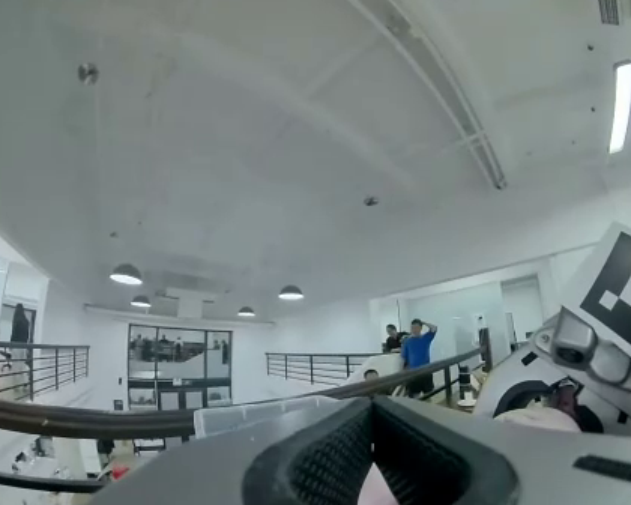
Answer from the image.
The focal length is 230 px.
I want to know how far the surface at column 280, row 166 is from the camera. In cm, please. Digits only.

324.6

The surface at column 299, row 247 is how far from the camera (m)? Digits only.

5.534

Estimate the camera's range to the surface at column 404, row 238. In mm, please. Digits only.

4058

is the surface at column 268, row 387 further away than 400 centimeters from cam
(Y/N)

Y.

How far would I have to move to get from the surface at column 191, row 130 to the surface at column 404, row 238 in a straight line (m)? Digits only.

3.733

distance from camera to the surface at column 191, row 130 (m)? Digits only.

2.619

